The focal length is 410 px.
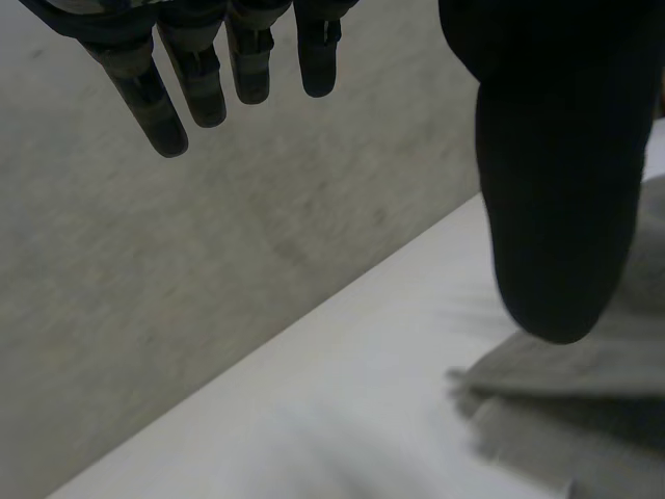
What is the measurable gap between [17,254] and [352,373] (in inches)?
17.09

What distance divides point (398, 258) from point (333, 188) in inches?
6.46

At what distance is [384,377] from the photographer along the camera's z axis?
424mm

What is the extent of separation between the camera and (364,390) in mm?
421

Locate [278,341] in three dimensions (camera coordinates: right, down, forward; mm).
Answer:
(-83, 134, 618)

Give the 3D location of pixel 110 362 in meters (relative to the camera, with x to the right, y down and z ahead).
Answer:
(-0.298, 0.146, 0.541)

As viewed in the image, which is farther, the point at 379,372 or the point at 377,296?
the point at 377,296

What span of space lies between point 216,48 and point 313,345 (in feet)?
1.52

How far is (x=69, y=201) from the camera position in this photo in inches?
20.57

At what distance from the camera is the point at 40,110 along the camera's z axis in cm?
51.1

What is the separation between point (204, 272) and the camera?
1.958ft

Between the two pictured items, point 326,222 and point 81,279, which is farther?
point 326,222

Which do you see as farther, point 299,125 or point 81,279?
point 299,125

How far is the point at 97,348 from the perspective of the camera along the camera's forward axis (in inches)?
21.03

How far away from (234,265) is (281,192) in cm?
13.7

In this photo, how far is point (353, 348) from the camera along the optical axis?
505mm

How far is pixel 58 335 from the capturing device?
0.52 meters

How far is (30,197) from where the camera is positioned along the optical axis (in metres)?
0.51

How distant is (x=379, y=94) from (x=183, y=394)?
59.5cm

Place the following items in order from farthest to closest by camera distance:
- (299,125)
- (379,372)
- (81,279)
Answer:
(299,125), (81,279), (379,372)

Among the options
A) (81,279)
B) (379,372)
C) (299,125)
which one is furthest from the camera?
(299,125)

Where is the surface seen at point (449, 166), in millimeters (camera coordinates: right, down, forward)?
(230, -171, 807)

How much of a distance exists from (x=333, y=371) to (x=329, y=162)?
1.185 ft
